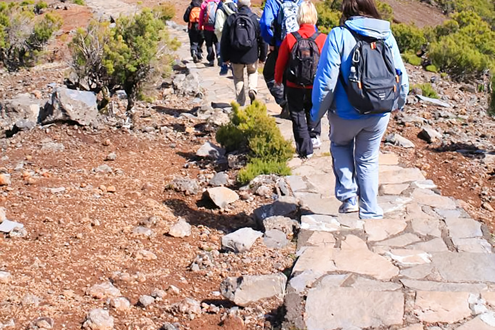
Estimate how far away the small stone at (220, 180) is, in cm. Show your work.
Edge pixels: (209, 179), (229, 179)
True span: about 19.7 cm
Span in pixels = 229 - 209 = 20 px
Focal length: about 630 px
Distance = focal length * true span / span in pixels = 630 * 19.7 / 20 = 620.5 cm
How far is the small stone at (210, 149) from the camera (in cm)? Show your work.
Edge pixels: (198, 148), (224, 154)
True span: about 30.4 cm
Span in pixels = sqrt((224 - 198)^2 + (154 - 148)^2) = 27 px
Distance = focal length * true span / span in pixels = 630 * 30.4 / 27 = 709.3 cm
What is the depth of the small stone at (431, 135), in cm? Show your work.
Edge pixels: (422, 128), (441, 138)
True span: about 28.2 cm
Span in pixels = sqrt((441 - 422)^2 + (138 - 128)^2) = 21 px
Distance = focal length * true span / span in pixels = 630 * 28.2 / 21 = 846.0 cm
